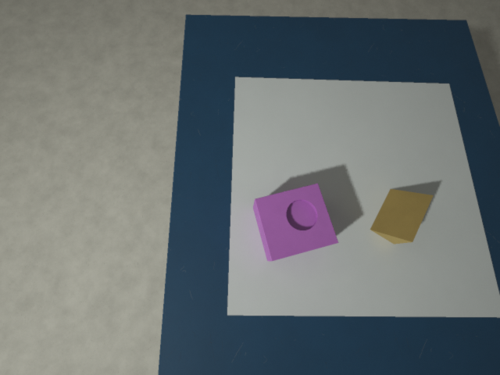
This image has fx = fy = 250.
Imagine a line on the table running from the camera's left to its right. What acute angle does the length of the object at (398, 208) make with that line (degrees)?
57°
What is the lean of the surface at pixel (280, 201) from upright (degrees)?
90°
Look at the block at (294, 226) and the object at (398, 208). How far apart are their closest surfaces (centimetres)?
7 centimeters
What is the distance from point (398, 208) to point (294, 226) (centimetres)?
16 centimeters
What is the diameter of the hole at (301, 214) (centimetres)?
4 centimeters
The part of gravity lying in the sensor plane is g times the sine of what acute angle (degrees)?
16°
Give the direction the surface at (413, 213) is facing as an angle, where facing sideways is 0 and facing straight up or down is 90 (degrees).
42°
